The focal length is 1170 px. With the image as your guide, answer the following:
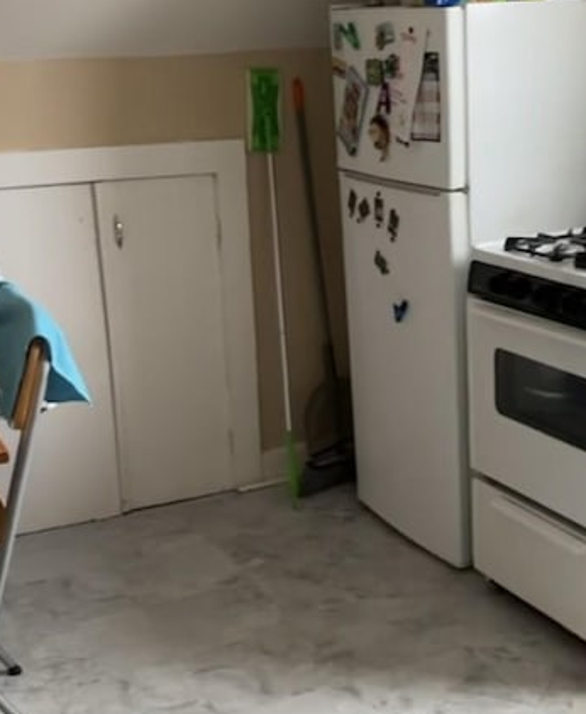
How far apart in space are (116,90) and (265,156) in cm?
50

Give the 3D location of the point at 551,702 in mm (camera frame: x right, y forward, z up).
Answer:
(570, 2598, -760)

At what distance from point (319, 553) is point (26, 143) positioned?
56.3 inches

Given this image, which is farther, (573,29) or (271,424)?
(271,424)

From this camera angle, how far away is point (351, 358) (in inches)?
139

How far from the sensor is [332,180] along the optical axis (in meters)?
3.71

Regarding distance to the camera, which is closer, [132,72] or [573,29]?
[573,29]

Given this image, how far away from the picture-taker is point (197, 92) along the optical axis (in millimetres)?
3508

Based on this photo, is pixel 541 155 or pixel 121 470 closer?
pixel 541 155

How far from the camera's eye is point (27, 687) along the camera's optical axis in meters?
2.80

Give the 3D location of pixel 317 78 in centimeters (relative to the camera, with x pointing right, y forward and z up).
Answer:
(8, 364, 88)

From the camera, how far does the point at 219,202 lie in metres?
3.60

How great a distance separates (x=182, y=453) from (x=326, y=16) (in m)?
1.43

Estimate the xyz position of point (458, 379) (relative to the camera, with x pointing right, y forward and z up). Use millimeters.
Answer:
(426, 3001, -57)

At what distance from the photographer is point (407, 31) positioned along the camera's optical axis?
9.38ft

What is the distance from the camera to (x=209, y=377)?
3.74 m

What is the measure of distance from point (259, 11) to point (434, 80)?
31.8 inches

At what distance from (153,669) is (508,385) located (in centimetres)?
108

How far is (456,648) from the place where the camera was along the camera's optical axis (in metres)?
2.83

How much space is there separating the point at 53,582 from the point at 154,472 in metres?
0.55

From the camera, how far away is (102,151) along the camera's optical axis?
11.3 ft
